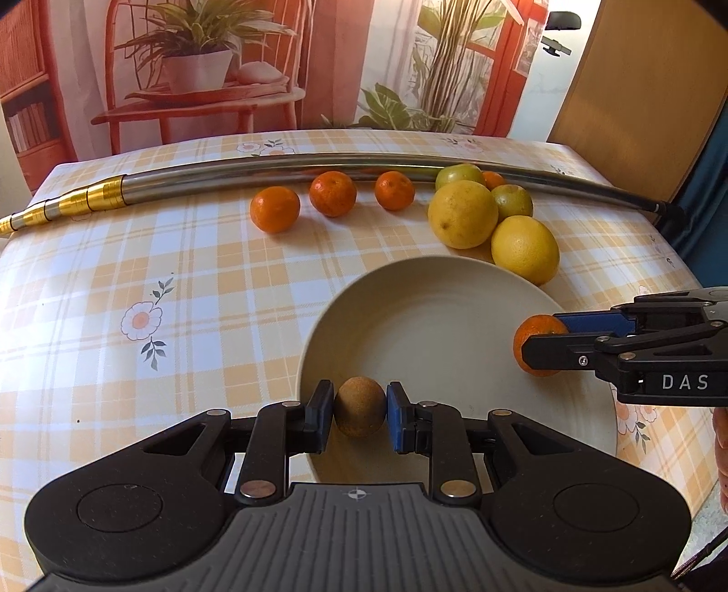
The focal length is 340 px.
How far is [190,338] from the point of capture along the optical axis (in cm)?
19.1

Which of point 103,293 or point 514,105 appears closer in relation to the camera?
point 103,293

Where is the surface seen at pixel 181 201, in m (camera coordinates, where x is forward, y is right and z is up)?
(0.266, -0.158, 0.095)

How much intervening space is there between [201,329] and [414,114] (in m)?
0.67

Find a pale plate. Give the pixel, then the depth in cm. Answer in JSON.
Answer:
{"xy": [432, 319], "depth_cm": 21.6}

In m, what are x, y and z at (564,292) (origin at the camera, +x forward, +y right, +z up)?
(0.264, 0.185, 0.014)

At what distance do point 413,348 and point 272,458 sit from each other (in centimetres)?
14.0

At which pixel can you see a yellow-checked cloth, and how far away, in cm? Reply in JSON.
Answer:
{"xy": [137, 255], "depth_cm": 22.2}

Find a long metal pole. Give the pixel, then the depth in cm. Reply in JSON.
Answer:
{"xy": [291, 171], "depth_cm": 28.1}

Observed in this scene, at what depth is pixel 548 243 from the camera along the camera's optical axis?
222mm

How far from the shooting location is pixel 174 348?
185 millimetres

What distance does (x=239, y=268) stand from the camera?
0.752ft

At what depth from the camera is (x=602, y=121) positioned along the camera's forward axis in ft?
1.56

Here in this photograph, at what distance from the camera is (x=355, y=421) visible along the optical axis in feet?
0.45

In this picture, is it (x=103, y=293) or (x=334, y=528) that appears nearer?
(x=334, y=528)

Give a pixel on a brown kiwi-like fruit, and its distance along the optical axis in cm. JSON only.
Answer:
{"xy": [360, 405], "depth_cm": 13.8}

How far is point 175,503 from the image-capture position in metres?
0.05

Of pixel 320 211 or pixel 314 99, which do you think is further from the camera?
pixel 314 99

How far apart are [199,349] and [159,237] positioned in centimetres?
11.6

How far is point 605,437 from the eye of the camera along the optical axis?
15.8cm

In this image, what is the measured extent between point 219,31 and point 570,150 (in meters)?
0.72
